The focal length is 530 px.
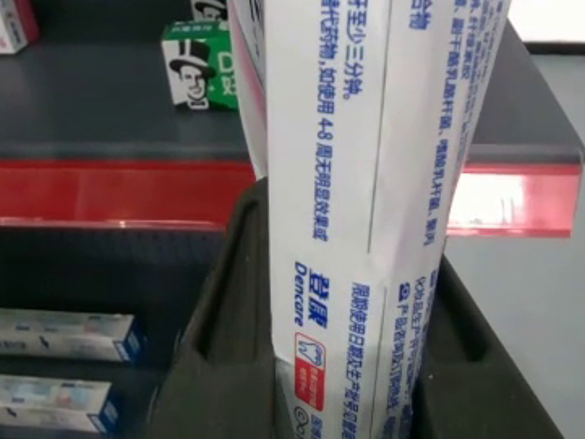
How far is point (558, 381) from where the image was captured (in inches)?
44.96

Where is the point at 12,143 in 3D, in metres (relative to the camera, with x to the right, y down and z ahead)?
(-0.176, -0.048, 0.330)

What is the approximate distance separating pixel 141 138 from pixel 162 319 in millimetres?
447

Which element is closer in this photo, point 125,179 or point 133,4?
point 125,179

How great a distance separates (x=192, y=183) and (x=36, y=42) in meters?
0.255

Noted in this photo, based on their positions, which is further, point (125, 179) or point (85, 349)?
point (85, 349)

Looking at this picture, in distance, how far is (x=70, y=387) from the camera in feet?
2.017

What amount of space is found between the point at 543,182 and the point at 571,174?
0.016 metres

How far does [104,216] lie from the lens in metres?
0.326

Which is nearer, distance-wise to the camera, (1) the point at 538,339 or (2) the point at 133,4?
(2) the point at 133,4

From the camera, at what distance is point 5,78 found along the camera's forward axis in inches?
15.93

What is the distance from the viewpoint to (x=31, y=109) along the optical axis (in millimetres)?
362

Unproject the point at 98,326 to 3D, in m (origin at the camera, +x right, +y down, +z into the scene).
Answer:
(-0.252, 0.139, 0.685)

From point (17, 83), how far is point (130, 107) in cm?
10.9

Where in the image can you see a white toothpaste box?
(378, 73)

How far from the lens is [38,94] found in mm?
379

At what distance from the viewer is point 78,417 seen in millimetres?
604

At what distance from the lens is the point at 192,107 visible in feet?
1.137
